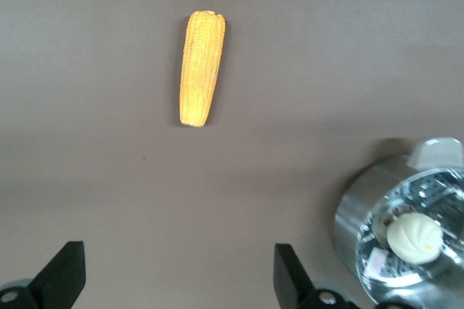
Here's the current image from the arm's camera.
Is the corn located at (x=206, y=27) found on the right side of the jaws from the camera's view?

yes

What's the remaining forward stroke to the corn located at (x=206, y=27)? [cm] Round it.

27 cm

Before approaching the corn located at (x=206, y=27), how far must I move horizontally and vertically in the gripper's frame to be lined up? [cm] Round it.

right by 2 cm / up by 17 cm

